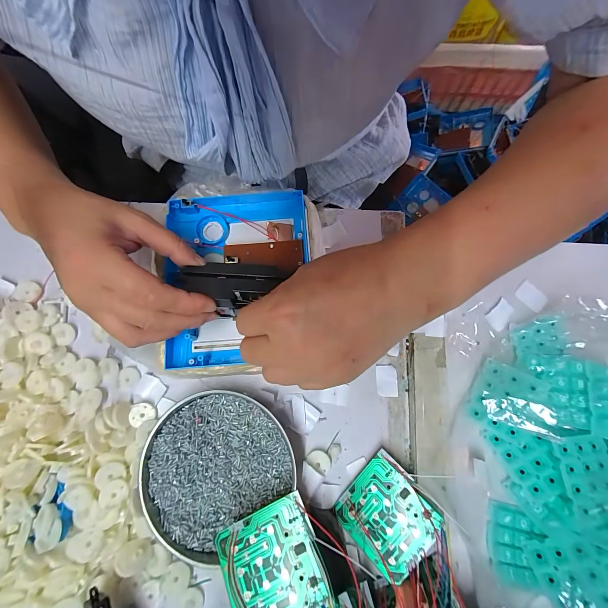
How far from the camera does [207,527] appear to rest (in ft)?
0.82

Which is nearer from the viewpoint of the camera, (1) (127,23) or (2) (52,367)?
(1) (127,23)

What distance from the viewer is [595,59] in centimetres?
17.0

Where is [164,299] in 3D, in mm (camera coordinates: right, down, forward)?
(-94, -3, 195)

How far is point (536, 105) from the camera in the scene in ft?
2.26

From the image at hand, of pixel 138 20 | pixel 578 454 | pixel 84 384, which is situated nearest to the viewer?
pixel 138 20

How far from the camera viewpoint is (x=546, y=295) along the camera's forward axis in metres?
0.29

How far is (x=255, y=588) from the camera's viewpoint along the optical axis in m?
0.21

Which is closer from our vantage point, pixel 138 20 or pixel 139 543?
pixel 138 20

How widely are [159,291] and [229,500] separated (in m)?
0.20

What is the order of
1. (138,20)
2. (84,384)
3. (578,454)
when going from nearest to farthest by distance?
(138,20)
(578,454)
(84,384)

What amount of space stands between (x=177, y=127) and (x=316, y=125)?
101mm

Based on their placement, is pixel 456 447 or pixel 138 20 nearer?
pixel 138 20

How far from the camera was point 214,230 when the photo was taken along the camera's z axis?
0.29 meters

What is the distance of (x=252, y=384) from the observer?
0.29 metres

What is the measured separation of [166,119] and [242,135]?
53 millimetres

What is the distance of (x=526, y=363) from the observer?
0.26 m

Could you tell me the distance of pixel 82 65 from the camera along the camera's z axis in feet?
0.58

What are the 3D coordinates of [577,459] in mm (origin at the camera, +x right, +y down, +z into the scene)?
(219, 125, 231)

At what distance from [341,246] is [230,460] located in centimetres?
24.0

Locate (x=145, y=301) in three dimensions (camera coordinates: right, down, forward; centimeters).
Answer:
(-10.4, -0.2, 18.9)

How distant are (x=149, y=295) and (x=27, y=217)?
0.12 meters

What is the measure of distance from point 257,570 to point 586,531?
0.25 meters
